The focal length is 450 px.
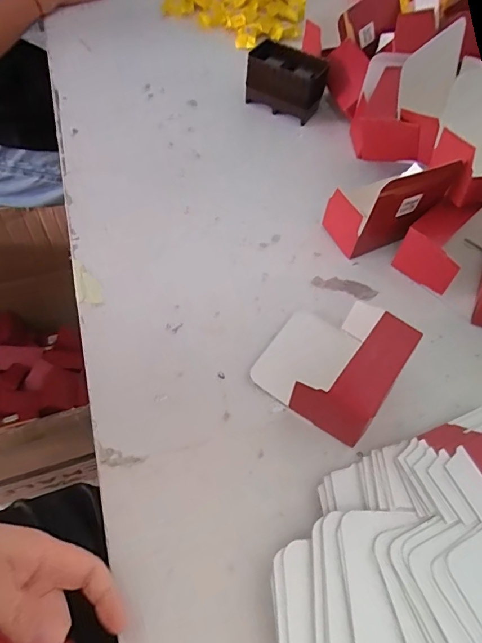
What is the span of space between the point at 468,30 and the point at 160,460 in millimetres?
513

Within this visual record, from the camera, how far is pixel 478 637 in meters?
0.281

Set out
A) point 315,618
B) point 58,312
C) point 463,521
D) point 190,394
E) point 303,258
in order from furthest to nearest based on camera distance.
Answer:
point 58,312 > point 303,258 > point 190,394 > point 463,521 > point 315,618

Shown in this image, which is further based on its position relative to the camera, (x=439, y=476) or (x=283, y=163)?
(x=283, y=163)

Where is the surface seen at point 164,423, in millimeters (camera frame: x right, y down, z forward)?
(-62, 83, 363)

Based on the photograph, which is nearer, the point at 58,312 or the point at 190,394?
the point at 190,394

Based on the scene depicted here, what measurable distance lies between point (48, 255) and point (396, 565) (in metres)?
0.921

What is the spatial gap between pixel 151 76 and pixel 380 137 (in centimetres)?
36.2

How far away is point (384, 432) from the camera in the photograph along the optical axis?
369mm

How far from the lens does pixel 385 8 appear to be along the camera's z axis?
609 mm

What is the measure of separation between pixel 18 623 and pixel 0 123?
0.826 meters

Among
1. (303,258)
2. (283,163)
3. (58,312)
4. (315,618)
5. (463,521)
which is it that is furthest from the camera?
(58,312)

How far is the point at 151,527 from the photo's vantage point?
1.051 ft

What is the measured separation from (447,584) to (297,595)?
3.96 inches

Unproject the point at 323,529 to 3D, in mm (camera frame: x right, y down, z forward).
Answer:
(57, 143, 306)

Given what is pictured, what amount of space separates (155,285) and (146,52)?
45.9 cm

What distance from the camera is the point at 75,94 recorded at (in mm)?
592

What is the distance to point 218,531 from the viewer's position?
1.054 feet

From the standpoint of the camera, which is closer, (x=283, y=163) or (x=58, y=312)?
(x=283, y=163)

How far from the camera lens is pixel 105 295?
42.7 cm

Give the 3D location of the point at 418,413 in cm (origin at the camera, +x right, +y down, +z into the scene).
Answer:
(15.3, 7.9, 38.5)

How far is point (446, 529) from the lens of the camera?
1.031ft

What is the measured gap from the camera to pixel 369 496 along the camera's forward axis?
1.076ft
